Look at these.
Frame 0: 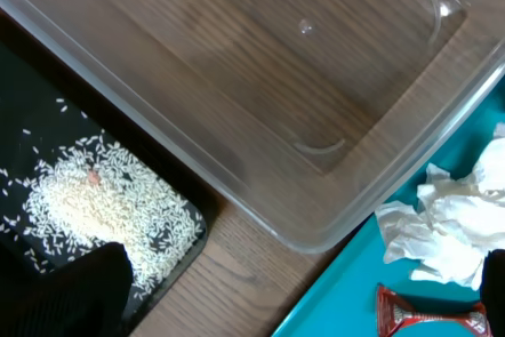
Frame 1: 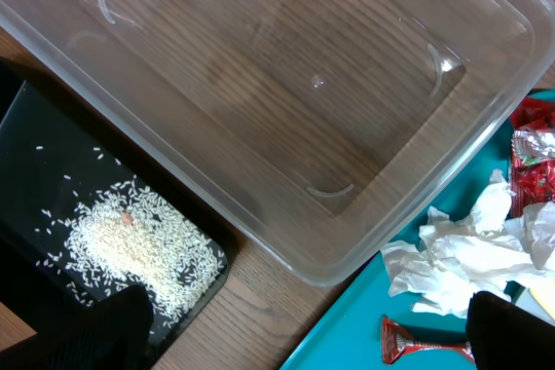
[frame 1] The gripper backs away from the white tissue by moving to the left.
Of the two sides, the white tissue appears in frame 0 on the right.
